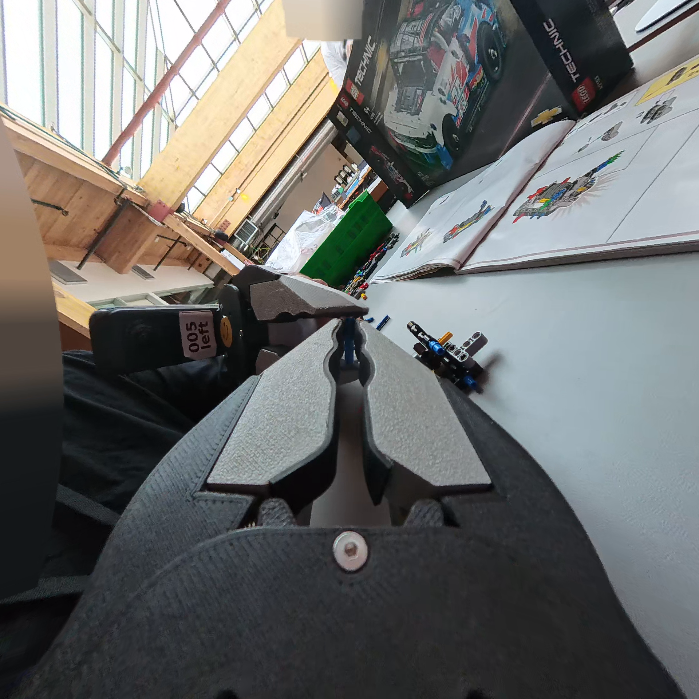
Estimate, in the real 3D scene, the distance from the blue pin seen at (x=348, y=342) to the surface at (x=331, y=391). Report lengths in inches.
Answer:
Around 1.6 inches.
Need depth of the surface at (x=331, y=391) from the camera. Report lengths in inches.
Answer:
Around 3.5 inches.
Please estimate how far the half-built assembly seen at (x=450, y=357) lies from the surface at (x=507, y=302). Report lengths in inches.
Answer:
Around 2.6 inches.
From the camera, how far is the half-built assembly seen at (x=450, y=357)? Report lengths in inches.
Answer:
Around 7.5 inches.
